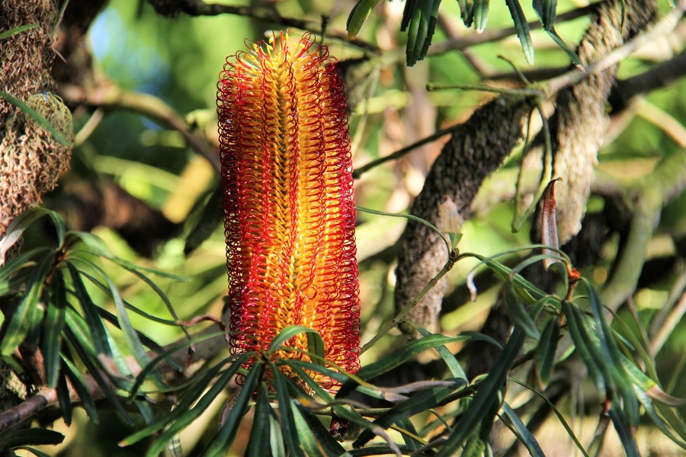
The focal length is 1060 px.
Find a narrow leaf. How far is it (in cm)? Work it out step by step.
Pixel: (54, 327)
Edges: (48, 385), (59, 270)
Size in pixels = sqrt((59 - 48)^2 + (385 - 270)^2) = 116 px
Real size: about 5.4 cm
Distance = focal length * real size / size in pixels = 1060 * 5.4 / 116 = 49.3 cm
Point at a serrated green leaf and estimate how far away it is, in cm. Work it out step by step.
Pixel: (399, 359)
Edges: (336, 395), (469, 336)
Size in pixels = sqrt((469 - 336)^2 + (395 - 336)^2) = 145 px
Real size: about 7.2 cm
Distance = focal length * real size / size in pixels = 1060 * 7.2 / 145 = 52.6 cm
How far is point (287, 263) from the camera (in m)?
0.537
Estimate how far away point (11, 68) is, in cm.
59.4
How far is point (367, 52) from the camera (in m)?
0.755
